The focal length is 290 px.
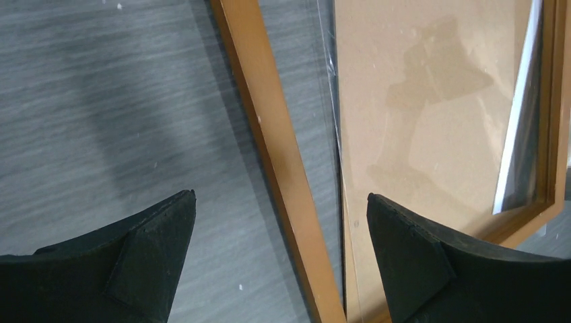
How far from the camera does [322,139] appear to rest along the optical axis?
210mm

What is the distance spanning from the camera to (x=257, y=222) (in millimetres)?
203

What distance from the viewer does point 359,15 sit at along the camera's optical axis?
0.199 metres

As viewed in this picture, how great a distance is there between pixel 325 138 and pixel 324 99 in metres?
0.028

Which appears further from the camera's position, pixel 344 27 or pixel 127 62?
pixel 344 27

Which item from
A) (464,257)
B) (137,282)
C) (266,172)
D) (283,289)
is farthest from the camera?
(283,289)

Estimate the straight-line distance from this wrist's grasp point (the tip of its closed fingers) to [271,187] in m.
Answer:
0.050

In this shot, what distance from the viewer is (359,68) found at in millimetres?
208

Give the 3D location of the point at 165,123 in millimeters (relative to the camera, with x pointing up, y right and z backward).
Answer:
(23, -67, -164)

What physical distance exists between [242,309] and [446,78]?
0.252 meters

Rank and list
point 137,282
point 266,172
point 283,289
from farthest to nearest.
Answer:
point 283,289 → point 266,172 → point 137,282

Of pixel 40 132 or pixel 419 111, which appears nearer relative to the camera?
pixel 40 132

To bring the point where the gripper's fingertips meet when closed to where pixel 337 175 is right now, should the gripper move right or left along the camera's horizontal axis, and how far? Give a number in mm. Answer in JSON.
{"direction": "right", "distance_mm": 42}

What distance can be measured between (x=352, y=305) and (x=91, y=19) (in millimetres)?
279

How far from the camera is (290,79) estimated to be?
0.624ft

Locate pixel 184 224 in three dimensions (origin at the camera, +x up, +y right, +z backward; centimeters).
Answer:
(-2.8, -4.6, -13.4)

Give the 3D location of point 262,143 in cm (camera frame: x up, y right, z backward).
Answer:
(1.2, -1.4, -18.2)

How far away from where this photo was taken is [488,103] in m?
0.282

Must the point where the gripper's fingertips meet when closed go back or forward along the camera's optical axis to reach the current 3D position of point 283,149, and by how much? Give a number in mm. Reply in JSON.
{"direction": "forward", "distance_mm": 39}

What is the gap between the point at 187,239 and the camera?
13.7 centimetres

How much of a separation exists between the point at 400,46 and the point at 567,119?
0.262m

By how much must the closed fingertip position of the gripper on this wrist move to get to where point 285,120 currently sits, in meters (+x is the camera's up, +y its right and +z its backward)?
(0.045, 0.003, -0.037)

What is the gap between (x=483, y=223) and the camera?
32.5 cm

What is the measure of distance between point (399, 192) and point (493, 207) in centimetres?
15.7

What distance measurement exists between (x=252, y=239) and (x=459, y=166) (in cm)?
21.5

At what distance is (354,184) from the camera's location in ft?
0.754

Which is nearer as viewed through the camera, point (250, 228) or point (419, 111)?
point (250, 228)
